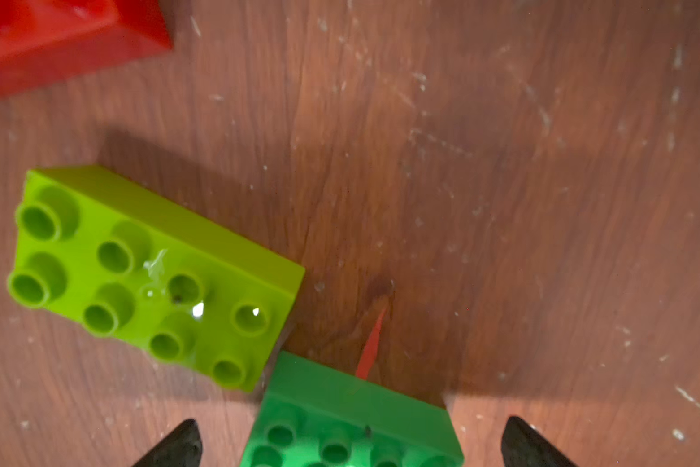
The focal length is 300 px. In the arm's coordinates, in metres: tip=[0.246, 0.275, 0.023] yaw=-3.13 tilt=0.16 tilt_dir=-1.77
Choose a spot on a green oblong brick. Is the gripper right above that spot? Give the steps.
Green oblong brick: pixel (353, 457)
Where the gripper would land: (355, 436)
Gap right in the picture ≈ -0.001 m
Gap up in the picture ≈ 0.001 m
Picture right, in the arm's axes = (cos(yaw), sin(yaw)) = (cos(-3.13), sin(-3.13)) = (-1.000, -0.012)
Picture up, in the arm's axes = (-sin(yaw), cos(yaw)) = (0.012, -1.000)
Move = gap right × picture right + gap up × picture up = -0.001 × (-1.000, -0.012) + 0.001 × (0.012, -1.000) = (0.001, -0.001) m
Goal = tip + move = (0.246, 0.275) + (0.001, -0.001) = (0.247, 0.274) m
Distance to move = √(0.001² + (-0.001)²) = 0.001 m
Lined up (within 0.02 m)? 0.001 < 0.02, so yes
